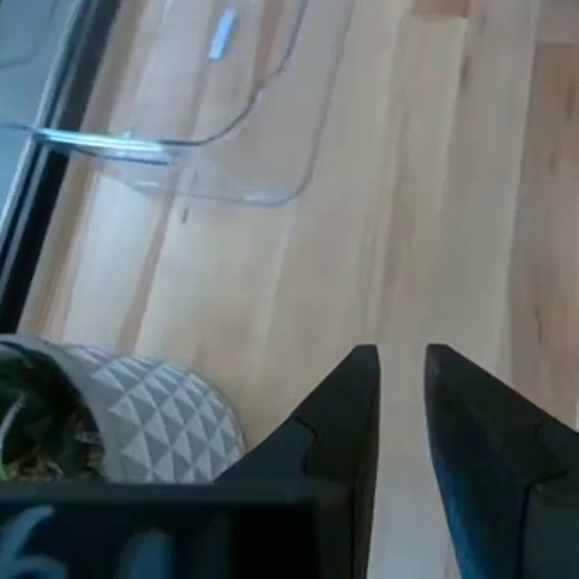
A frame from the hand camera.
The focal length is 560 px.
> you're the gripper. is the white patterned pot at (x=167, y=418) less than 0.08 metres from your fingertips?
No.
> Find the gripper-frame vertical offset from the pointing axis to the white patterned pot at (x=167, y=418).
0.090 metres down.
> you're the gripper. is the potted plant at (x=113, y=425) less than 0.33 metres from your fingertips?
Yes.
